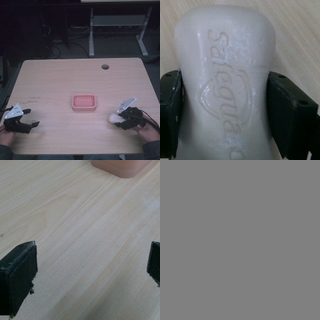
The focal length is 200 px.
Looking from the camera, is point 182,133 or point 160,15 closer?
point 182,133

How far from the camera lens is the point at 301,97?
3.01 inches

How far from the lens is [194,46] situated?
0.078 m

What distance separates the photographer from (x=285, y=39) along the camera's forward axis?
0.500 ft

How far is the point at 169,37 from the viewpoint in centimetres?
13.3

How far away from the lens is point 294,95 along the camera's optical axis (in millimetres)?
77

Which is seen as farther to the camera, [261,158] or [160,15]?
[160,15]

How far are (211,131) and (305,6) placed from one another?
0.428ft

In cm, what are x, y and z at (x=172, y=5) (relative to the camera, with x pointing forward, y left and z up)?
(13.6, 4.9, 5.5)

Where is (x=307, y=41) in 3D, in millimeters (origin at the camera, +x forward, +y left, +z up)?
(156, -49, 29)

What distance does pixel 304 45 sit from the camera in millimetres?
155

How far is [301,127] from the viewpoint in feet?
0.244

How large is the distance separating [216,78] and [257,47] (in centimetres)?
2.1

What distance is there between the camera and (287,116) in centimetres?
7.7

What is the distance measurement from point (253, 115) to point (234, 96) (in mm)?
10

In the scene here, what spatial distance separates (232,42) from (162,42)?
7.4 centimetres

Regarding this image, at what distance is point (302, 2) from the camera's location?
160mm

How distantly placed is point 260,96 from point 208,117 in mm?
23

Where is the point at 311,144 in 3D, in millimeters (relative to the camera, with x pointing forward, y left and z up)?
(76, -24, -22)

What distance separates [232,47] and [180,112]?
0.116 feet

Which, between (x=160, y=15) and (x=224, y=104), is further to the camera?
(x=160, y=15)
